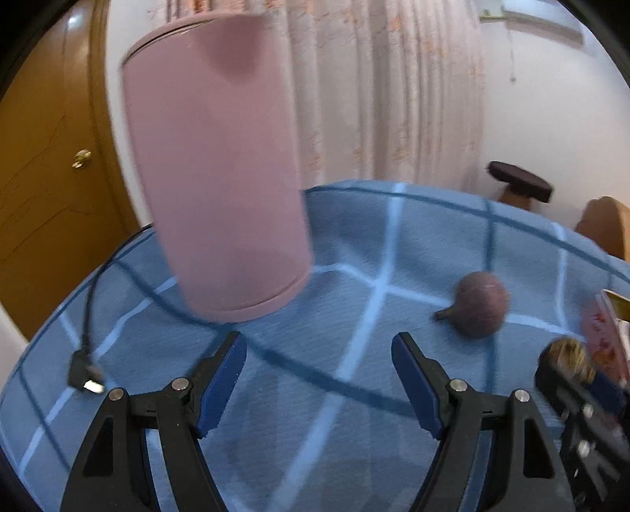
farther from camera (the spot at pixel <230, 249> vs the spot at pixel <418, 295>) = The spot at pixel <418, 295>.
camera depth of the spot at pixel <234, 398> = 13.4 centimetres.
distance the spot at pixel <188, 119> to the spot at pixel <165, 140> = 1.9 centimetres.
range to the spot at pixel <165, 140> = 10.5 centimetres.
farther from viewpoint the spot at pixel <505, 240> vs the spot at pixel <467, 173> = The spot at pixel <467, 173>.
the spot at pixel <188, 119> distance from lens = 10.0 centimetres.
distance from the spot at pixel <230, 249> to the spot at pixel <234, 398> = 9.9 centimetres.
